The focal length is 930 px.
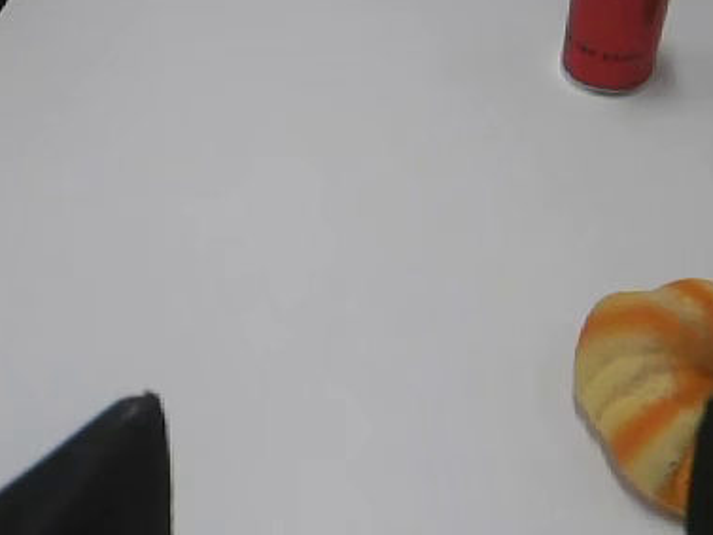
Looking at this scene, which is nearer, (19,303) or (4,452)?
(4,452)

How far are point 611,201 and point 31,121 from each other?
0.336m

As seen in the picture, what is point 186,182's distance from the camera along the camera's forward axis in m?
0.516

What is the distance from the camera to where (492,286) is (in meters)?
0.457

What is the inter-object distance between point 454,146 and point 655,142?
11.5 centimetres

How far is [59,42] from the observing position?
23.84 inches

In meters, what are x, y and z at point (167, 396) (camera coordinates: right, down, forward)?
(-0.084, 0.057, 0.425)

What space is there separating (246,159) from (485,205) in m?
0.137

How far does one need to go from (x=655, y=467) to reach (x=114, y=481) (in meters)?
0.302

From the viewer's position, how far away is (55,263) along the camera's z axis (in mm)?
480

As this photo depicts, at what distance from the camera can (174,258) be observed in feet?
1.573

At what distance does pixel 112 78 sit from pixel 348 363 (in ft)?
0.865

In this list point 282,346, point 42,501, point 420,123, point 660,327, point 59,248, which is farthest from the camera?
point 420,123

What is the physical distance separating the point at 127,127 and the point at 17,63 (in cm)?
10.1

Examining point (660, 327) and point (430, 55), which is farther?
point (430, 55)

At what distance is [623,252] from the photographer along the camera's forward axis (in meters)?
0.467

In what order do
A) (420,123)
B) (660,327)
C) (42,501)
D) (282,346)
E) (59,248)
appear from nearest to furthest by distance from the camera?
(42,501)
(660,327)
(282,346)
(59,248)
(420,123)

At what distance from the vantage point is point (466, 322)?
1.456ft

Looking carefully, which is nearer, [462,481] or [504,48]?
[462,481]

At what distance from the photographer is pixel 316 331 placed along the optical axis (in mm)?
444

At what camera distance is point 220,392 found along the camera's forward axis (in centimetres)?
42.4

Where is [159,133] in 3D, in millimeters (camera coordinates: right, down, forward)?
(-114, -78, 543)

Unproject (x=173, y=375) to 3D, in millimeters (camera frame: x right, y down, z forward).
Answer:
(-83, 49, 432)
